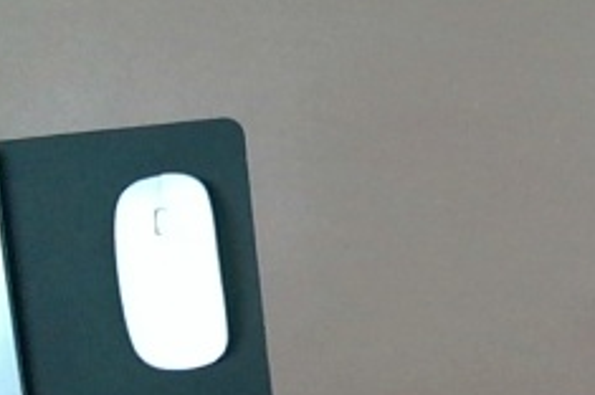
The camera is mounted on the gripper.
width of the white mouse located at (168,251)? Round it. approx. 6 centimetres
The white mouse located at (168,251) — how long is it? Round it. approx. 11 centimetres
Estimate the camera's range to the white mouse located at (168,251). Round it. approx. 57 centimetres
